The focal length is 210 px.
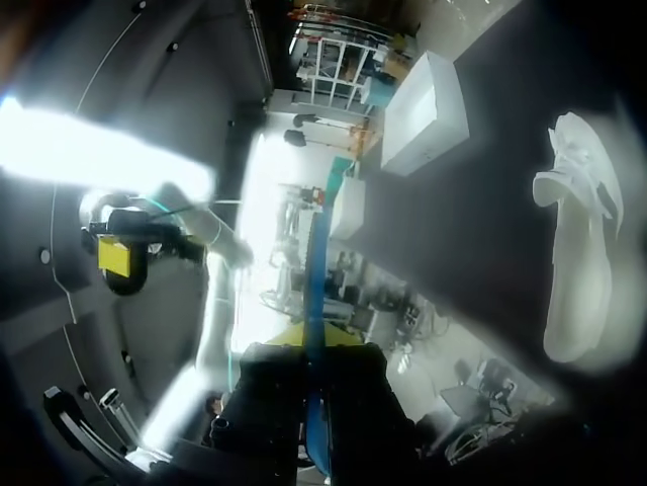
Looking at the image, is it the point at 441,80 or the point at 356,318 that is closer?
the point at 441,80

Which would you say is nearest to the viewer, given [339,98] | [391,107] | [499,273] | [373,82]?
[499,273]

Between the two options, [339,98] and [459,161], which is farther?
[339,98]

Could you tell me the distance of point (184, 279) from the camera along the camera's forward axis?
11.314ft

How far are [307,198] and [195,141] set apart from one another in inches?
110.50

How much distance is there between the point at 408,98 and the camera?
1.926 ft

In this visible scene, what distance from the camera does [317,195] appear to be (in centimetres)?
182.1

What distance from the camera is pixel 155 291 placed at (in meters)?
2.54

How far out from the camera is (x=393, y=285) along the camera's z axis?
2062 mm

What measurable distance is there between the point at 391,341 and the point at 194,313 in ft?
12.92

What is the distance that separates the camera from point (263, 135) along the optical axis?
4488mm

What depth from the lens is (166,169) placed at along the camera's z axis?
7.439 feet

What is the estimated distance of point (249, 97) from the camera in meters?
4.09

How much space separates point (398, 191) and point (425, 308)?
48.15 inches

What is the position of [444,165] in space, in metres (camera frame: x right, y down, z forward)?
(0.342, -0.211, 0.471)

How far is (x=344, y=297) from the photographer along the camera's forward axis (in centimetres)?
241.0

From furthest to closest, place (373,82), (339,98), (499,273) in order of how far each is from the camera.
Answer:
(339,98)
(373,82)
(499,273)

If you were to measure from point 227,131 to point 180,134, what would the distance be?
172.1 cm

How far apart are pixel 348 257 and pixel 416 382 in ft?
9.21

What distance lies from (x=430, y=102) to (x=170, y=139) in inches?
130.03

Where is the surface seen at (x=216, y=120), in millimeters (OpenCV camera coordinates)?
(-2003, -2468, 3427)

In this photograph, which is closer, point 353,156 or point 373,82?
point 373,82

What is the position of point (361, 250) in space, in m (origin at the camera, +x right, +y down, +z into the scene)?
(0.252, 0.036, 1.192)
